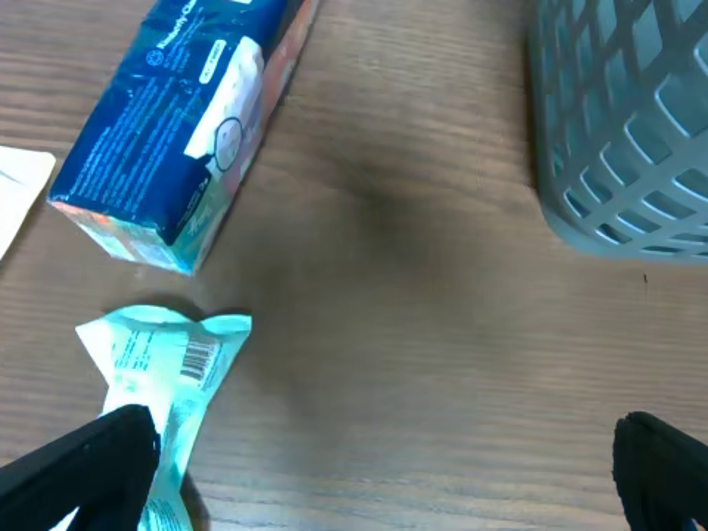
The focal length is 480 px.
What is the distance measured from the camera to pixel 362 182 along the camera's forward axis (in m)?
0.30

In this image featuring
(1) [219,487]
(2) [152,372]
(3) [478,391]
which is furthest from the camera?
(3) [478,391]

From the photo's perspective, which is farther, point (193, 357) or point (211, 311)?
point (211, 311)

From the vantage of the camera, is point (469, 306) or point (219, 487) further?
point (469, 306)

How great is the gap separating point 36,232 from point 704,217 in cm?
33.9

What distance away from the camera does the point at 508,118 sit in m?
0.33

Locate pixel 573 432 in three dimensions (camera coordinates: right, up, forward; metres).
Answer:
(0.126, -0.096, 0.266)

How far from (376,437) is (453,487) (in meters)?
0.05

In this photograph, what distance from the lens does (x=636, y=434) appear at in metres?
0.08

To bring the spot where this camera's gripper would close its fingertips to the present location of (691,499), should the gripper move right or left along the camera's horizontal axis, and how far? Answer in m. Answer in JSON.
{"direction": "right", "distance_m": 0.045}

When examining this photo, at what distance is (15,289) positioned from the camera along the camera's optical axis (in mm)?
268

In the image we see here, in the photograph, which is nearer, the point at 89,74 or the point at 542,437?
the point at 542,437

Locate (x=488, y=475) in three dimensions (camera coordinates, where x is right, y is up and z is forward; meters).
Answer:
(0.074, -0.115, 0.256)

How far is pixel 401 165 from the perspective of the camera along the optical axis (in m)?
0.31

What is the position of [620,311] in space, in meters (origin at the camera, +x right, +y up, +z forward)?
(0.168, -0.029, 0.290)

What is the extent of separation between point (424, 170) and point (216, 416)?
0.19m

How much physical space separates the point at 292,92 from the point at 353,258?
0.399 ft

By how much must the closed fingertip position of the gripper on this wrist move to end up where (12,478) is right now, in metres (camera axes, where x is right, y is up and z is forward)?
(-0.051, 0.005, -0.028)

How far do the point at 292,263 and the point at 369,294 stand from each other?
0.05 meters

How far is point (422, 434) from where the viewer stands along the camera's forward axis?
26.0cm

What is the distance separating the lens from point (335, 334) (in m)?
0.27

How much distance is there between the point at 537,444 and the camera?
0.862 feet

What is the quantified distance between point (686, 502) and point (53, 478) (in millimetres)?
94

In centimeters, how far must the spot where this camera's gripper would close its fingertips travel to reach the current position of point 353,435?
17.3

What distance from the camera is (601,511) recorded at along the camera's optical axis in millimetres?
254

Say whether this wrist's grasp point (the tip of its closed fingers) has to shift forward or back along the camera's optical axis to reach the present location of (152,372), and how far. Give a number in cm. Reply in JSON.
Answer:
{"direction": "forward", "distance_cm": 12.5}

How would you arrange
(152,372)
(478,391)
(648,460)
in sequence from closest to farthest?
(648,460)
(152,372)
(478,391)
